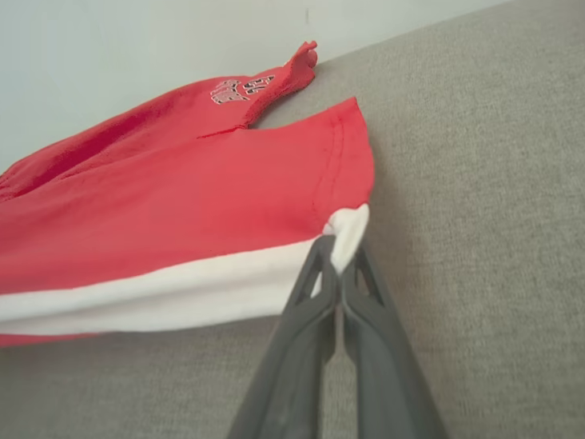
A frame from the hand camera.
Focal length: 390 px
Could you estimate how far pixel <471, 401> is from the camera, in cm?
11.2 cm
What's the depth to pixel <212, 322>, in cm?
16.1 cm
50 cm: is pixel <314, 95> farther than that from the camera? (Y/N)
N
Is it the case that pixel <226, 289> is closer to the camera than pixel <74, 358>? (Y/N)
Y
